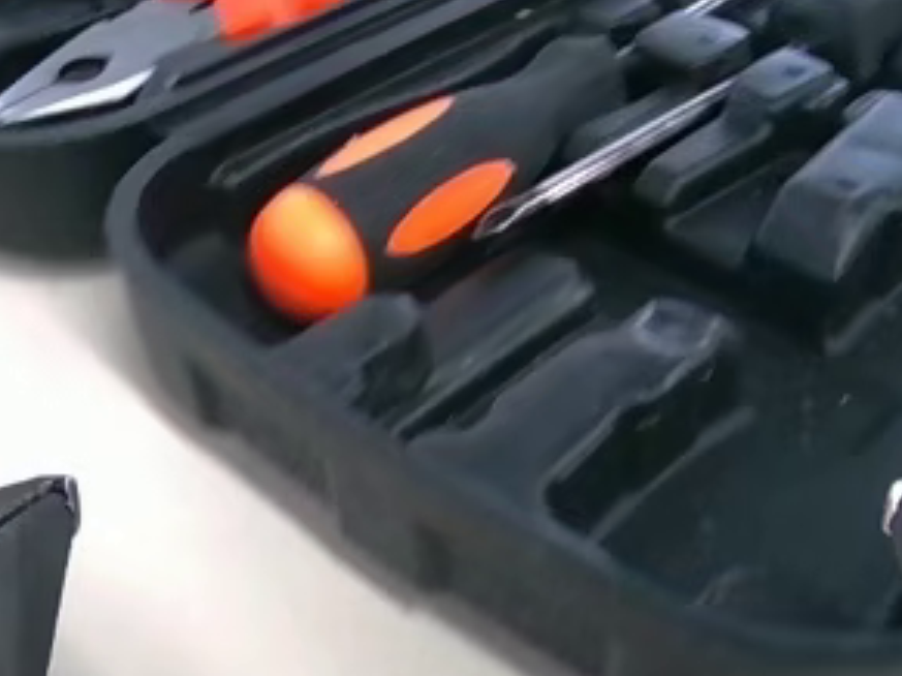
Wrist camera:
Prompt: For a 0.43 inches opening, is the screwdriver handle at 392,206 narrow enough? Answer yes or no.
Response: no

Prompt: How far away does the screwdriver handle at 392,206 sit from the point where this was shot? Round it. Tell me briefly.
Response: 8 inches, roughly.

